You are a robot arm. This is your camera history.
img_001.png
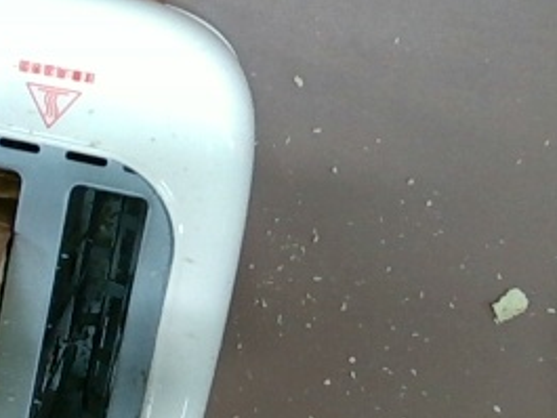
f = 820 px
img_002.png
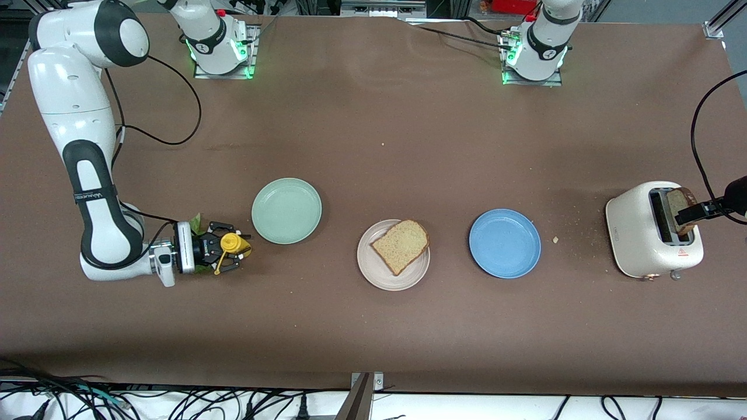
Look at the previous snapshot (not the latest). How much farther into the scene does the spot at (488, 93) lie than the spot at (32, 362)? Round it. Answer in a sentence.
Subtracting the depth of the spot at (32, 362) from that of the spot at (488, 93) gives 16 cm.

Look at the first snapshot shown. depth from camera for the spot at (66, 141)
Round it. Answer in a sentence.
Measured from the camera, the spot at (66, 141) is 25 cm away.

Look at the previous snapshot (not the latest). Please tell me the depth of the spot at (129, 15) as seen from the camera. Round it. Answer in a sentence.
The camera is separated from the spot at (129, 15) by 25 cm.

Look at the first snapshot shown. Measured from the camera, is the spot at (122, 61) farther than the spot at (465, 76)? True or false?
false

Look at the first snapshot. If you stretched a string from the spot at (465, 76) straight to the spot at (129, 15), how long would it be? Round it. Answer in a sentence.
The spot at (129, 15) lies at a distance from the spot at (465, 76) of about 22 cm.

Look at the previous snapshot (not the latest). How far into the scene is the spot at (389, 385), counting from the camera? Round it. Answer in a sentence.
Measured from the camera, the spot at (389, 385) is 45 cm away.

